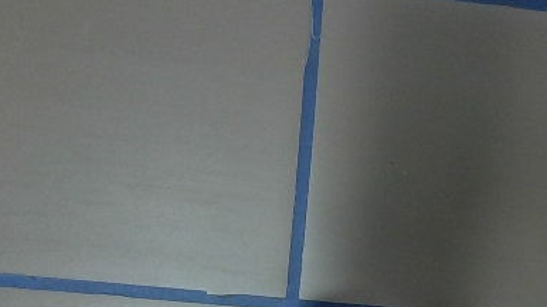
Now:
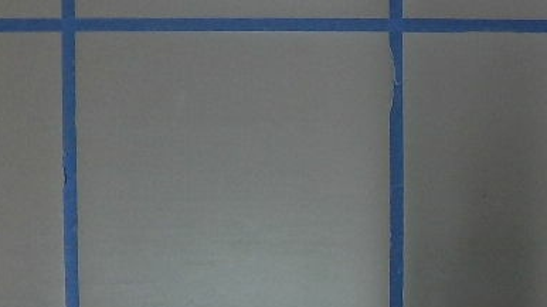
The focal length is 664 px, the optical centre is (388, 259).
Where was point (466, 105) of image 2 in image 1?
[383, 69]
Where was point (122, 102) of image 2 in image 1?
[21, 25]
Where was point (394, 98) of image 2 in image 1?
[310, 53]
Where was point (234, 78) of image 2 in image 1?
[143, 13]
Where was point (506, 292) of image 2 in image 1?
[404, 260]
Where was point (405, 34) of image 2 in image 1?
out of view
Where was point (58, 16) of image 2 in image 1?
out of view
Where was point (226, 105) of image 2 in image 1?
[132, 41]
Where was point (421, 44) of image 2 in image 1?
out of view
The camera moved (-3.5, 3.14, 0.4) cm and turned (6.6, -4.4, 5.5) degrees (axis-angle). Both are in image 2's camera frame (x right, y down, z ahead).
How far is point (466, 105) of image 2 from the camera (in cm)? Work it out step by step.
Same point in image 1: (383, 69)
Lens distortion: small
Corrected for the turn = (383, 69) rotated by (-6.6, 4.4, -5.5) degrees = (419, 148)
Parallax in x = 419 − 466 = -47 px
Pixels from centre = 419 − 388 = 31 px
Depth = (focal length × move right − pixels from centre × move ahead) / parallax = (664 × (-3.5) − 31 × 0.4) / (-47) = (-2324 − 12.4) / (-47) = -2336.4 / (-47) = 49.7 cm
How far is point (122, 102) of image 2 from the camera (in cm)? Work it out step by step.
Same point in image 1: (21, 25)
Lens distortion: small
Corrected for the turn = (21, 25) rotated by (-6.6, 4.4, -5.5) degrees = (79, 146)
Parallax in y = 146 − 102 = 44 px
Pixels from centre = 146 − 259 = -113 px
Depth = (focal length × move down − pixels from centre × move ahead) / parallax = (664 × 3.14 − (-113) × 0.4) / 44 = (2084.96 − (-45.2)) / 44 = 2130.16 / 44 = 48.4 cm
